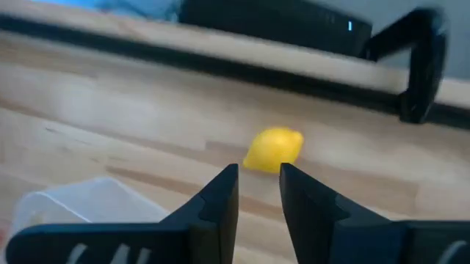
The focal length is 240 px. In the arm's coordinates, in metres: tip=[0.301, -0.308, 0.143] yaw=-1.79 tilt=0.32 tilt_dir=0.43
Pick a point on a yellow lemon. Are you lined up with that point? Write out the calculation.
Yellow lemon: pixel (276, 145)
Going straight down, the gripper lands at: (275, 138)
Gap right in the picture ~ 0.001 m
Gap up in the picture ~ -0.006 m
Picture right, in the arm's axes = (cos(yaw), sin(yaw)) = (cos(-1.79), sin(-1.79)) = (-0.217, -0.976)
Picture up, in the arm's axes = (-sin(yaw), cos(yaw)) = (0.976, -0.217)
Move = gap right * picture right + gap up * picture up = 0.001 * (-0.217, -0.976) + (-0.006) * (0.976, -0.217) = (-0.006, 0.000) m
New position = tip + move = (0.301, -0.308) + (-0.006, 0.000) = (0.295, -0.308) m
Distance to move = sqrt((-0.006)**2 + 0.000**2) = 0.006 m
Lined up (within 0.02 m)? 0.006 < 0.02, so yes
